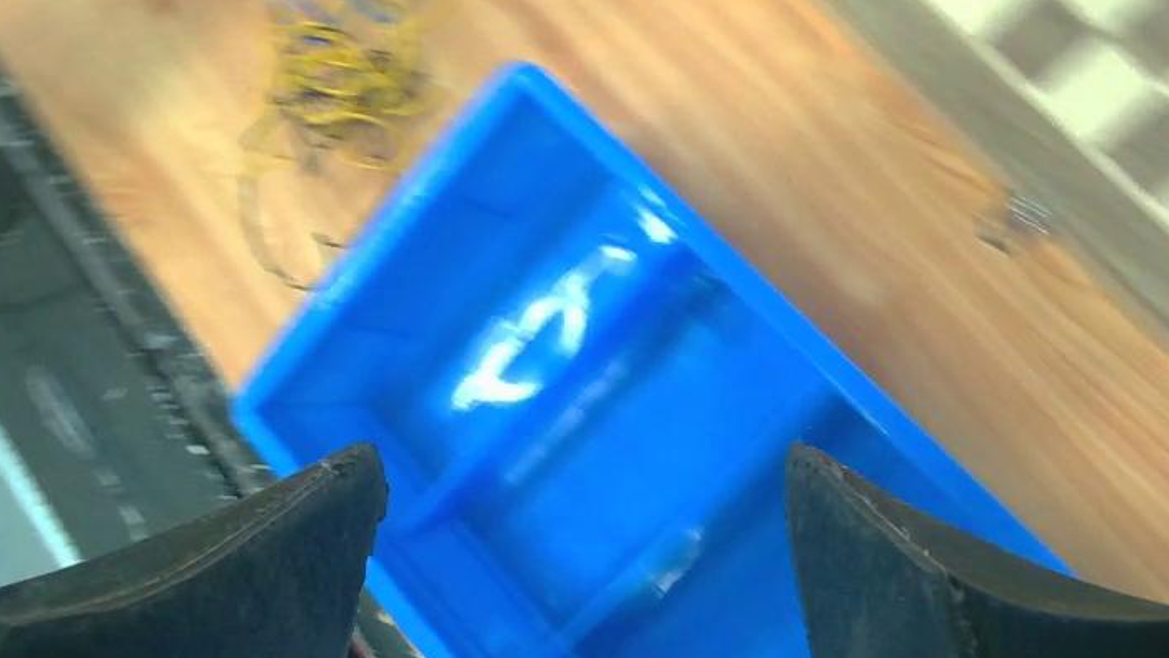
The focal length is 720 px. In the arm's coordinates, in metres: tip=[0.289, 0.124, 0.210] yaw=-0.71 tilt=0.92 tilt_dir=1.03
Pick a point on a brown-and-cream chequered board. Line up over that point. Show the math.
Brown-and-cream chequered board: at (1164, 65)
Going straight down, the gripper lands at: (690, 424)
Gap right in the picture ≈ 0.185 m
Gap up in the picture ≈ 0.136 m
Picture right, in the arm's axes = (cos(yaw), sin(yaw)) = (cos(-0.71), sin(-0.71)) = (0.758, -0.652)
Picture up, in the arm's axes = (-sin(yaw), cos(yaw)) = (0.652, 0.758)
Move = gap right × picture right + gap up × picture up = 0.185 × (0.758, -0.652) + 0.136 × (0.652, 0.758) = (0.229, -0.018) m
Target = tip + move = (0.289, 0.124) + (0.229, -0.018) = (0.518, 0.106) m
Distance to move = √(0.229² + (-0.018)²) = 0.230 m
Lined up to begin with (within 0.02 m)? 0.230 ≥ 0.02, so no
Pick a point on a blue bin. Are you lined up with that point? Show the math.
Blue bin: at (578, 374)
Going straight down, the gripper lands at: (690, 424)
Gap right in the picture ≈ -0.055 m
Gap up in the picture ≈ 0.024 m
Picture right, in the arm's axes = (cos(yaw), sin(yaw)) = (cos(-0.71), sin(-0.71)) = (0.758, -0.652)
Picture up, in the arm's axes = (-sin(yaw), cos(yaw)) = (0.652, 0.758)
Move = gap right × picture right + gap up × picture up = -0.055 × (0.758, -0.652) + 0.024 × (0.652, 0.758) = (-0.026, 0.054) m
Target = tip + move = (0.289, 0.124) + (-0.026, 0.054) = (0.263, 0.178) m
Distance to move = √((-0.026)² + 0.054²) = 0.060 m
Lined up (within 0.02 m)? 0.060 ≥ 0.02, so no
